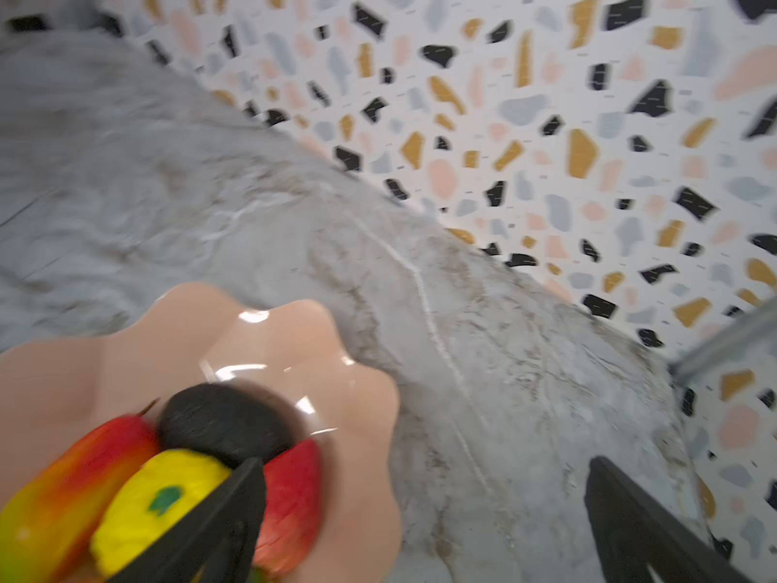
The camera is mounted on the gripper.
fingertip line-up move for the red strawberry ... 3.1 inches to the left and 4.5 inches down
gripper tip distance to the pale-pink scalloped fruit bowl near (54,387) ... 10.1 inches
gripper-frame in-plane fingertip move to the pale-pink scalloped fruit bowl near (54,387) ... 9.1 inches to the left and 2.2 inches down
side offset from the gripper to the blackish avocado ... 5.5 inches to the left
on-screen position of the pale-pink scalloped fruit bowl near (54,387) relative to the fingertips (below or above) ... above
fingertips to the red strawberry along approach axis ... 2.0 inches
